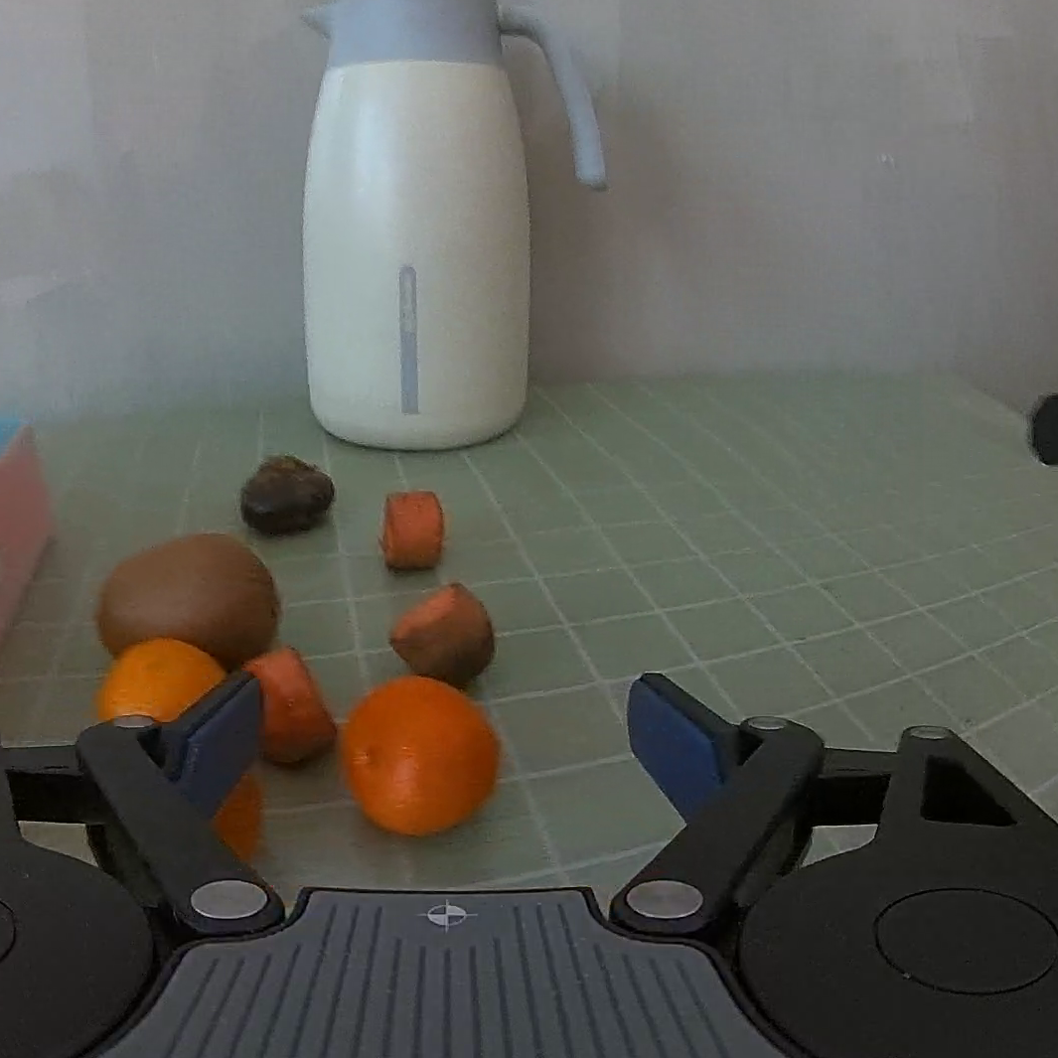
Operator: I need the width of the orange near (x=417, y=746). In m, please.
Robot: The real width of the orange near (x=417, y=746) is roughly 0.038 m.
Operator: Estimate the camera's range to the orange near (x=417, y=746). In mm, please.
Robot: The estimated depth of the orange near (x=417, y=746) from the camera is 166 mm.
